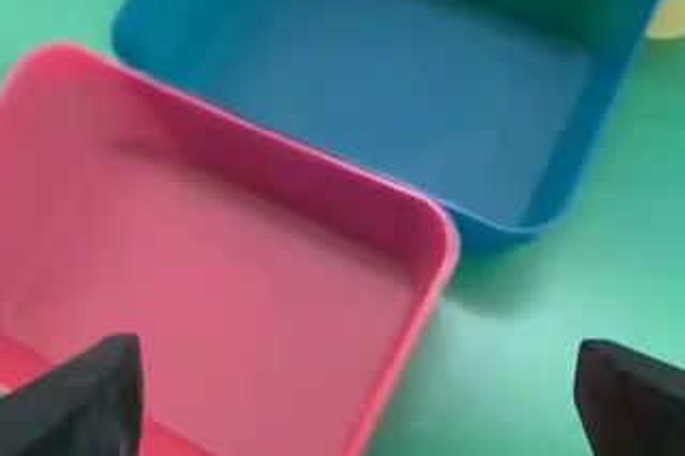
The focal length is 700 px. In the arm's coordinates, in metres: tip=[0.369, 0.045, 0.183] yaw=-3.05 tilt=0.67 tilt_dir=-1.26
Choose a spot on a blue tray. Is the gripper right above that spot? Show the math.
Blue tray: pixel (399, 37)
Where the gripper would land: (395, 419)
Gap right in the image: about 0.009 m
Gap up in the image: about 0.174 m
Image right, in the arm's axes = (cos(yaw), sin(yaw)) = (cos(-3.05), sin(-3.05)) = (-0.996, -0.091)
Image up, in the arm's axes = (-sin(yaw), cos(yaw)) = (0.091, -0.996)
Move = gap right * image right + gap up * image up = 0.009 * (-0.996, -0.091) + 0.174 * (0.091, -0.996) = (0.007, -0.174) m
New position = tip + move = (0.369, 0.045) + (0.007, -0.174) = (0.376, -0.129) m
Distance to move = sqrt(0.007^2 + (-0.174)^2) = 0.174 m
Lined up (within 0.02 m)? 0.174 >= 0.02, so no
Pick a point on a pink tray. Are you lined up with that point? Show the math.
Pink tray: pixel (165, 287)
Where the gripper would land: (395, 419)
Gap right in the image: about -0.097 m
Gap up in the image: about 0.056 m
Image right, in the arm's axes = (cos(yaw), sin(yaw)) = (cos(-3.05), sin(-3.05)) = (-0.996, -0.091)
Image up, in the arm's axes = (-sin(yaw), cos(yaw)) = (0.091, -0.996)
Move = gap right * image right + gap up * image up = -0.097 * (-0.996, -0.091) + 0.056 * (0.091, -0.996) = (0.102, -0.047) m
New position = tip + move = (0.369, 0.045) + (0.102, -0.047) = (0.471, -0.002) m
Distance to move = sqrt(0.102^2 + (-0.047)^2) = 0.112 m
Lined up (within 0.02 m)? 0.112 >= 0.02, so no
